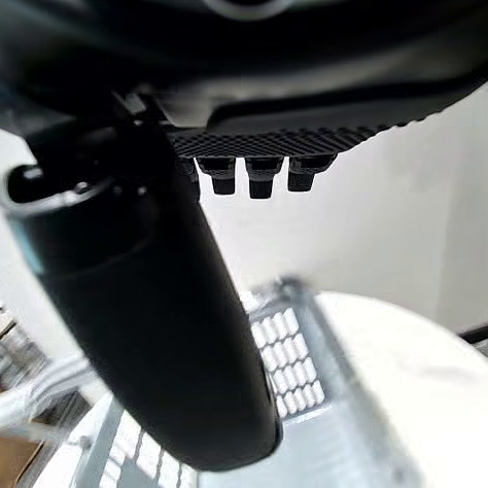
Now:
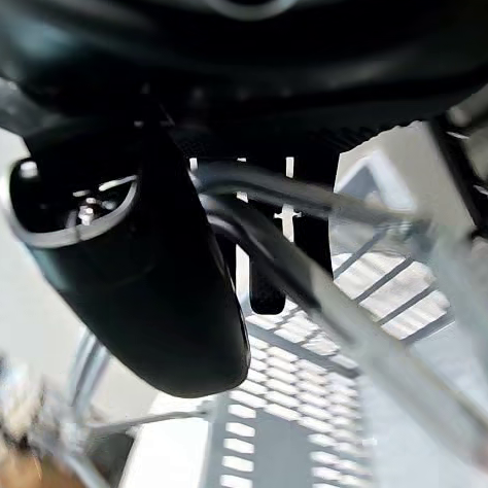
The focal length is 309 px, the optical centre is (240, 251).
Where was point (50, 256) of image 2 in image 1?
on the gripper
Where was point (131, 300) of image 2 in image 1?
on the gripper
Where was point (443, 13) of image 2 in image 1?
on the gripper
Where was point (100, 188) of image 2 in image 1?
moved
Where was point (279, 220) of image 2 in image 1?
moved
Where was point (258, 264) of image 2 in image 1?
moved
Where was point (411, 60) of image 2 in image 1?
on the gripper
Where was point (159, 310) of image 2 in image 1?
on the gripper
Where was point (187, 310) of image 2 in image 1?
on the gripper
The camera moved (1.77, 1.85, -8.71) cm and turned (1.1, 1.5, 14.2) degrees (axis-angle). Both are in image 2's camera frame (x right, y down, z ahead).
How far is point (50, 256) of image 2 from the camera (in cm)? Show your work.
Match in image 1: it moves with the camera, so can't triangulate
Depth by eye ≈ 5.3 cm
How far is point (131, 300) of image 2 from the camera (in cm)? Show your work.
Match in image 1: it moves with the camera, so can't triangulate
Depth by eye ≈ 5.9 cm
